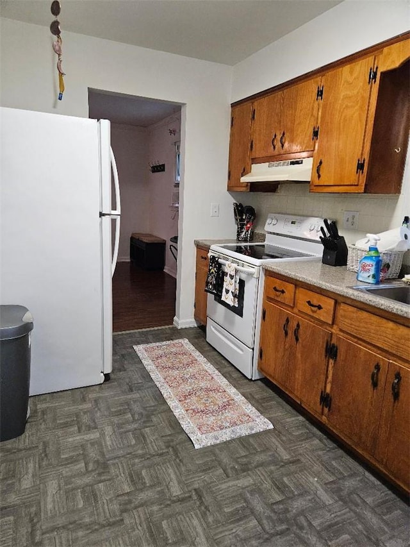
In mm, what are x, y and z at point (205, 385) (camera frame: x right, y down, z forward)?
(7, 799, 2562)

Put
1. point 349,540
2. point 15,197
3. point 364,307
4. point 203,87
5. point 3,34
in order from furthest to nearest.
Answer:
point 203,87, point 3,34, point 15,197, point 364,307, point 349,540

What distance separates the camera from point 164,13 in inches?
97.0

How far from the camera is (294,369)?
7.30 ft

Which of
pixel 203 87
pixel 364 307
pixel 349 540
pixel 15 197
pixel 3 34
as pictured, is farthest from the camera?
pixel 203 87

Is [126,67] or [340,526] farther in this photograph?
[126,67]

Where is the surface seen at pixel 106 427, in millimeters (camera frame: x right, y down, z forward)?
(-568, 888, 2066)

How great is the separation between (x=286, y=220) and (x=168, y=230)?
3.37m

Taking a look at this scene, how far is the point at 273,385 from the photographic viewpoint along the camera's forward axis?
2.58 meters

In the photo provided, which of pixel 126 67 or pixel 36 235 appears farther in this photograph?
pixel 126 67

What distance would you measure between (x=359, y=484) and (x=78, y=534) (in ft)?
4.18

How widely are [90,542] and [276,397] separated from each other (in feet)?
4.72

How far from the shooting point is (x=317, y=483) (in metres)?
1.71

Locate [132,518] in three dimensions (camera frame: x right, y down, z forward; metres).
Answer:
(-0.30, 1.02, 1.49)

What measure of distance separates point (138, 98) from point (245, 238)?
1631 mm

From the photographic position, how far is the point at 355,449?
6.00 ft

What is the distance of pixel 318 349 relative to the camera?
2029 millimetres

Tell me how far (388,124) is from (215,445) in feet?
6.84

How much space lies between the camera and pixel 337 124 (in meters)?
2.29

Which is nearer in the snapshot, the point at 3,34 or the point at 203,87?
the point at 3,34

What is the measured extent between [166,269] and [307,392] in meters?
4.46

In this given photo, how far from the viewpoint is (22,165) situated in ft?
6.79

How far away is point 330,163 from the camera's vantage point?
7.79ft
